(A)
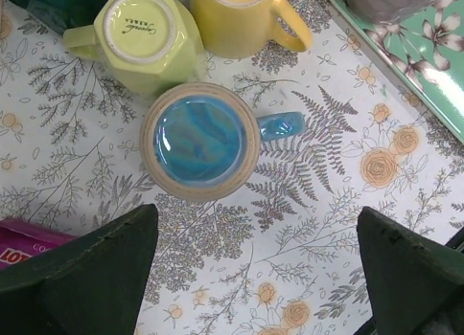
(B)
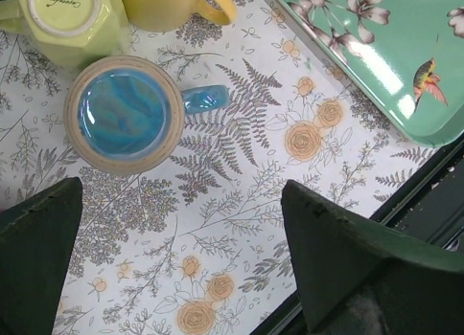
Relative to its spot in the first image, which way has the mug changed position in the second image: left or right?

left

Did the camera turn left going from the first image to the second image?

no

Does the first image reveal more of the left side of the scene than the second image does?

yes

